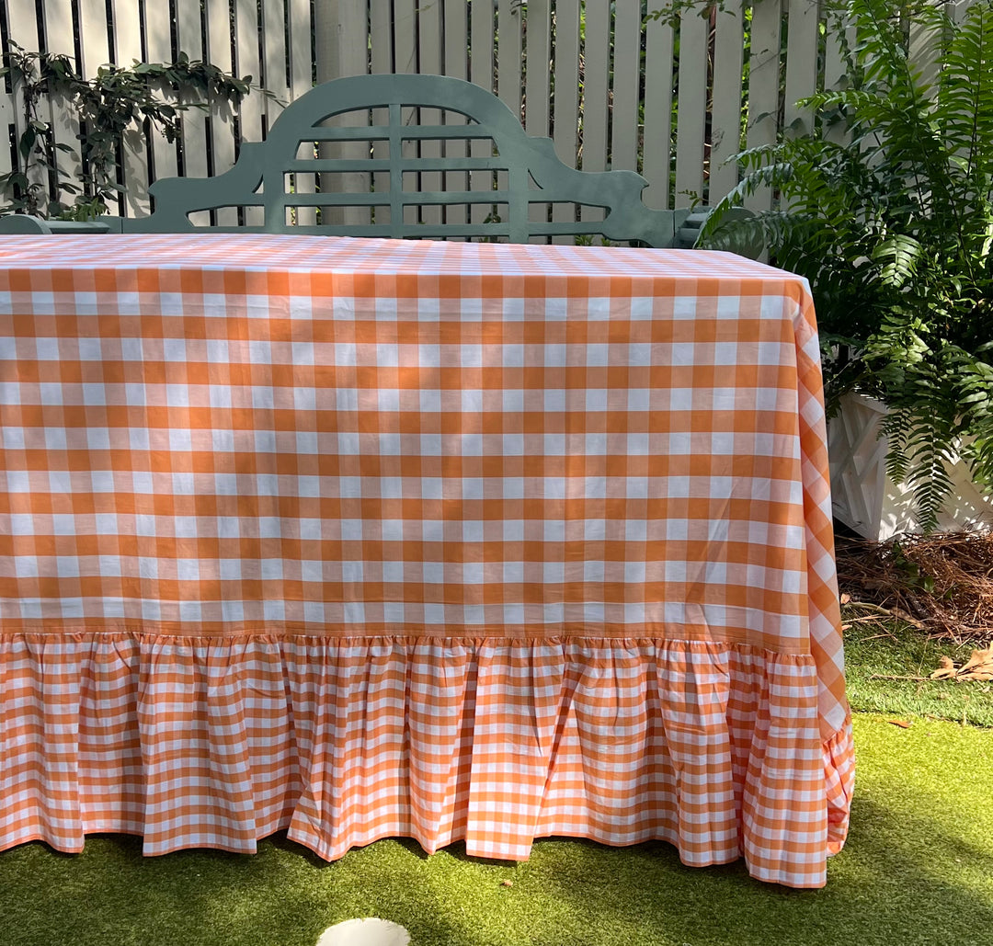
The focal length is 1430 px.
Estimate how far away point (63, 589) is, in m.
1.863
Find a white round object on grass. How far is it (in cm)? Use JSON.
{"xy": [364, 933], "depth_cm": 178.8}
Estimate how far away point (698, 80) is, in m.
3.723
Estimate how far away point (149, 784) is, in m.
1.863
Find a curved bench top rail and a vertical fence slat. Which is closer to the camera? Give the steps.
Curved bench top rail: at (393, 134), depth ~ 287.1 cm
Vertical fence slat: at (657, 113), depth ~ 380.8 cm
Compare the depths: 287.1 < 380.8
Closer: curved bench top rail
